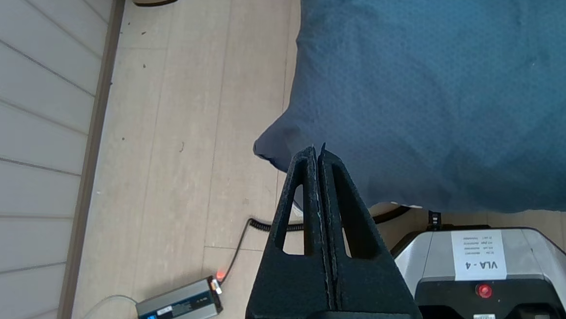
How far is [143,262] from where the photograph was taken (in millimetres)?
1061

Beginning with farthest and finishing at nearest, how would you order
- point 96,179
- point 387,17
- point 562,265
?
point 96,179 > point 562,265 > point 387,17

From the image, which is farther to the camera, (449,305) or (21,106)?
(21,106)

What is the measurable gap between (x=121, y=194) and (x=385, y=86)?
101.6 centimetres

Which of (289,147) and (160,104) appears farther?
(160,104)

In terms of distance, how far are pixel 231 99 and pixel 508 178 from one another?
2.907 ft

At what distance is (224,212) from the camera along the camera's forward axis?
1.051m

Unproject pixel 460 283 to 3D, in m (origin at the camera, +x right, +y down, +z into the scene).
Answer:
(0.355, 0.248, 0.616)

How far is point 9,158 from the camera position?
0.843 metres

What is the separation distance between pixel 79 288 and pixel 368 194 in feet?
3.568

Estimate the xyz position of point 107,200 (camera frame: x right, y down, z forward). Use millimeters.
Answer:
(-618, 146, 1123)

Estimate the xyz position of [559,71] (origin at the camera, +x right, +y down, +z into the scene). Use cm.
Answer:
(34.7, -11.0, 39.0)

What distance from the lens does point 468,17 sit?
1.328 feet

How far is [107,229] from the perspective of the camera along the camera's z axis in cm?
110.4

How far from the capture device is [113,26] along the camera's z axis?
1.164 meters

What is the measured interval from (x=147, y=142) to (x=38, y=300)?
0.590 metres

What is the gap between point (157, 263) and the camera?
105.2cm

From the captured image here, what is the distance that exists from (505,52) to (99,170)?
1.215 meters

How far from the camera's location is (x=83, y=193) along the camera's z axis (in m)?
1.098

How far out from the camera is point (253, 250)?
1.016 metres

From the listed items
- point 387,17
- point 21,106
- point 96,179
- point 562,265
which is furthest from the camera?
point 96,179

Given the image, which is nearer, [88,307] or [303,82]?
[303,82]

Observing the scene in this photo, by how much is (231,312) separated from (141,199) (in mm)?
488
